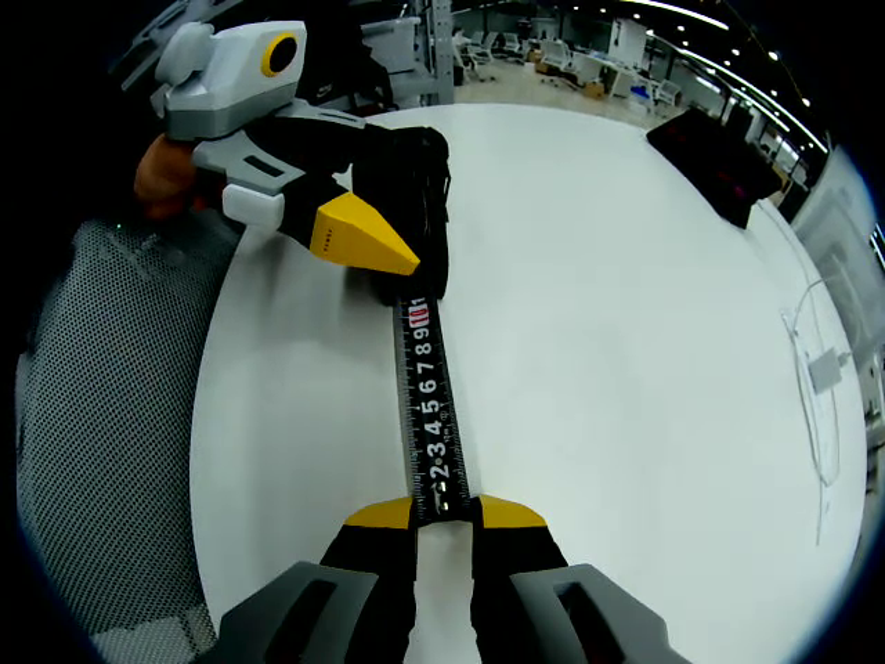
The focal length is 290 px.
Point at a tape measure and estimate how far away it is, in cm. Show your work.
Pixel: (432, 439)
Endpoints: (401, 414), (453, 405)
Span in pixels = sqrt((453 - 401)^2 + (414 - 405)^2) = 53 px
True span ≈ 2.3 cm
Distance from the camera = focal length * true span / span in pixels = 290 * 2.3 / 53 = 12.6 cm
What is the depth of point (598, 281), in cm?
16.7
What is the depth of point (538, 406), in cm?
13.8
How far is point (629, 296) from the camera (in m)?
0.161
